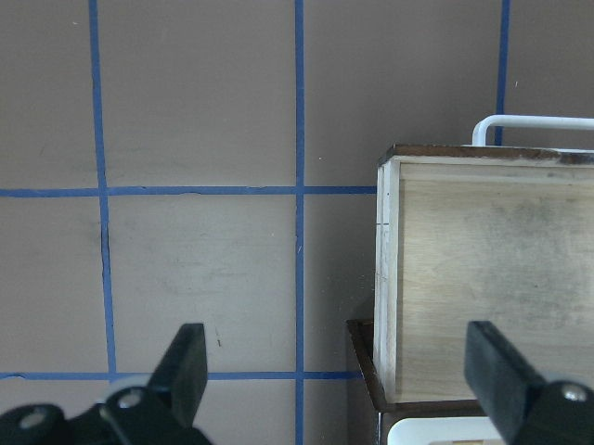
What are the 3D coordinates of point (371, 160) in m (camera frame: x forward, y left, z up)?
(0.526, -0.081, 0.073)

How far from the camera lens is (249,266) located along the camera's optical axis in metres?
0.539

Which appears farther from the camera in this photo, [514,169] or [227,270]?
[227,270]

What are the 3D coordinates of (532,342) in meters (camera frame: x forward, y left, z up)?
(0.420, -0.221, -0.118)

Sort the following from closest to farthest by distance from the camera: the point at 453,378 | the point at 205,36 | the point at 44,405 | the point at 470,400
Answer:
the point at 44,405
the point at 470,400
the point at 453,378
the point at 205,36

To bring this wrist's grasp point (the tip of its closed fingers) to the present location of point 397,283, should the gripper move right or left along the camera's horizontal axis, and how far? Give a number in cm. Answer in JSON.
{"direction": "right", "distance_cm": 7.9}

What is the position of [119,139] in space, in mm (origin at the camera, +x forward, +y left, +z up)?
(519, 222, 98)

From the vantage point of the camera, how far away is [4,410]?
21.88 inches

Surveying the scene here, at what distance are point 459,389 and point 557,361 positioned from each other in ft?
0.327

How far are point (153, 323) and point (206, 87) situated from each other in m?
0.298

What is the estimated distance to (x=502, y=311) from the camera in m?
0.421

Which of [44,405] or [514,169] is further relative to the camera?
[514,169]

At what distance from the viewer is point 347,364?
55.3 cm

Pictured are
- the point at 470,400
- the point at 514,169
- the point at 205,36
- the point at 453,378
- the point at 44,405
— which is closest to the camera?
the point at 44,405

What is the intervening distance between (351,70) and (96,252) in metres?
0.380

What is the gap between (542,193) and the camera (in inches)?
16.72

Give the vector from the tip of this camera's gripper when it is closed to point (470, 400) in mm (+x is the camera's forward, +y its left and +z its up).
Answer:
(187, -121, -105)

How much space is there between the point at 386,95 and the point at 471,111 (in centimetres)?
10.5

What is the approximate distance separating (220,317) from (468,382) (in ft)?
1.443

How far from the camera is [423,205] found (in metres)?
0.423

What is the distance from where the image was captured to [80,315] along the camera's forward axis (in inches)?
21.38

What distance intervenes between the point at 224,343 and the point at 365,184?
267mm

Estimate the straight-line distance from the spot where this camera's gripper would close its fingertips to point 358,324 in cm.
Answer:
39.1

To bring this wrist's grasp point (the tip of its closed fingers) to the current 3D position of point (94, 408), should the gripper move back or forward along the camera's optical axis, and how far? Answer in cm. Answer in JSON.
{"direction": "back", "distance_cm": 6.1}

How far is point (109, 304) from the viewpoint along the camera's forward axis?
54.2 cm

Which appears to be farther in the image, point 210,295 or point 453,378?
point 210,295

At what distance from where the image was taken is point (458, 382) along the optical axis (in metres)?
0.419
